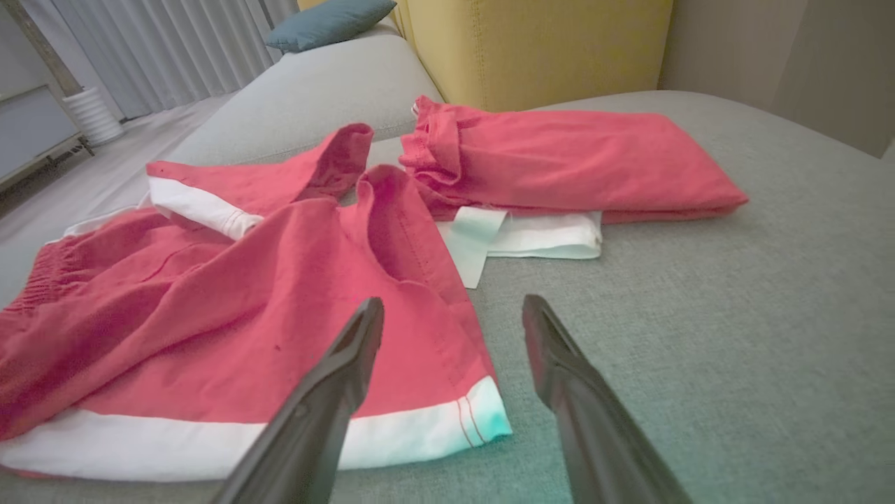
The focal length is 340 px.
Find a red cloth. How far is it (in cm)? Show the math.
Position in the image: (535, 162)
Opposite edges: (402, 156), (730, 180)
Size in the image = sqrt((730 - 402)^2 + (180 - 156)^2) = 329 px
Real size ≈ 19.5 cm
Depth = focal length * real size / size in the image = 340 * 19.5 / 329 = 20.2 cm
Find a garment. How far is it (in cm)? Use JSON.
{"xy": [172, 320], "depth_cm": 17.3}
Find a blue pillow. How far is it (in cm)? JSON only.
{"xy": [337, 19], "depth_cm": 138.9}
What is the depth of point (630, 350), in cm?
15.1
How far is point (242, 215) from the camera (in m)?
0.21
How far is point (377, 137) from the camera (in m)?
0.56
